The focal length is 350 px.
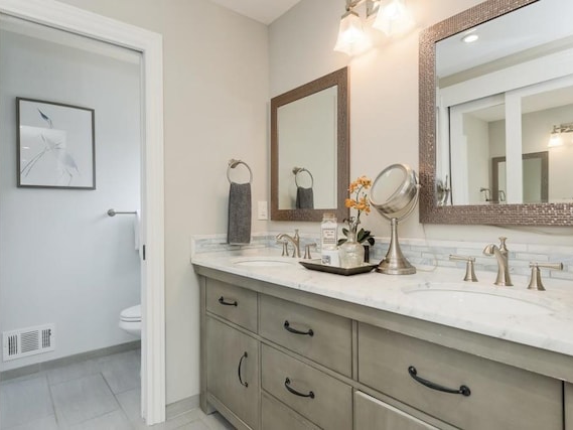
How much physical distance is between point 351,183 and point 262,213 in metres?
0.82

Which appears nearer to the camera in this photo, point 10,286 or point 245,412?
point 245,412

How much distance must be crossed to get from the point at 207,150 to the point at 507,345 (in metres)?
1.79

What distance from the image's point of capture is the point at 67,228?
2.60 m

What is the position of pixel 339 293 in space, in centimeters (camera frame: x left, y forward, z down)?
(-17, 107, 25)

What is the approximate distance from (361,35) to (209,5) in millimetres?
1023

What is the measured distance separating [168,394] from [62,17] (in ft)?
6.44

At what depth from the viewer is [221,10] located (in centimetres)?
216

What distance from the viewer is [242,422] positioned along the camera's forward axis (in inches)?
62.5

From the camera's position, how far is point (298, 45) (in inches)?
83.7

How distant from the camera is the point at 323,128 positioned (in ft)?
6.44

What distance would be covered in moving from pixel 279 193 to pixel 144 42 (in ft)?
3.70

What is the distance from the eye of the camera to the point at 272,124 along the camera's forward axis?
2.31 metres

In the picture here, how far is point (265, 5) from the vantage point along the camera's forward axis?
2.15 m

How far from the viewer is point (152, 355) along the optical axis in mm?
1858

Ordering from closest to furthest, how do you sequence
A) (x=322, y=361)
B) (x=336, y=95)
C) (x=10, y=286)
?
(x=322, y=361)
(x=336, y=95)
(x=10, y=286)

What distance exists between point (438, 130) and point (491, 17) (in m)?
0.44

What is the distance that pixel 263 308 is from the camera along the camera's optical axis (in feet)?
4.79

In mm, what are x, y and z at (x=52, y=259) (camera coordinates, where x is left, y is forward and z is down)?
(1678, 2537, 319)

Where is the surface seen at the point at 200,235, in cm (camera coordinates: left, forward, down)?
(50, 206, 12)

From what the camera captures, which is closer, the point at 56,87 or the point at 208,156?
the point at 208,156

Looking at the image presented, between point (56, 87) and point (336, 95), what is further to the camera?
point (56, 87)

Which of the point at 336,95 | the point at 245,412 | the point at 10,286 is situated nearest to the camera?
the point at 245,412
